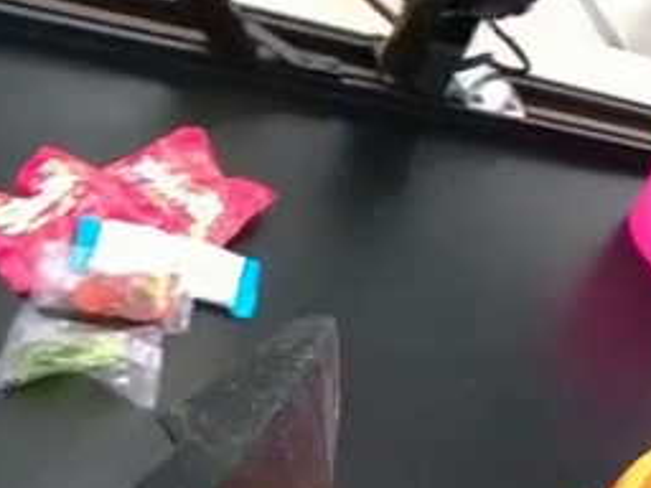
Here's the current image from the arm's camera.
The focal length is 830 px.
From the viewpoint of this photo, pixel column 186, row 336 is 420 millimeters away.
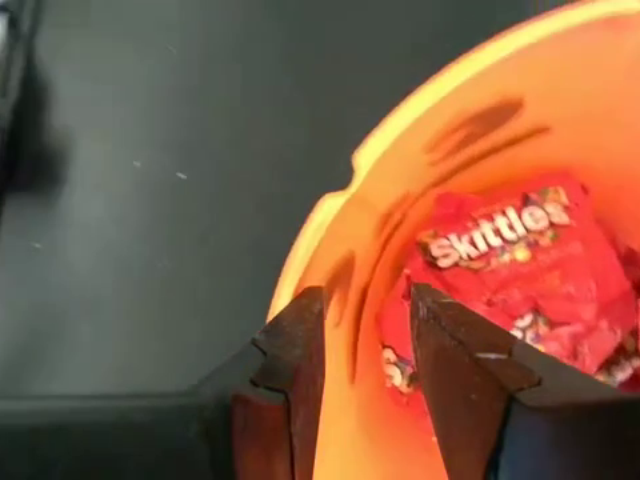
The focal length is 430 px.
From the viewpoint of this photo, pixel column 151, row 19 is 250 millimeters away.
